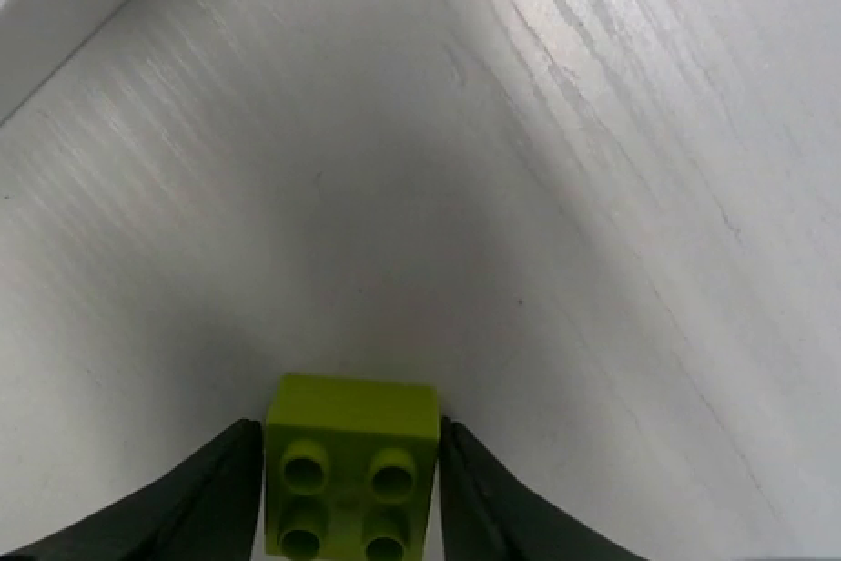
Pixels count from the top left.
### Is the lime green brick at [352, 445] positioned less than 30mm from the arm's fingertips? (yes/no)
yes

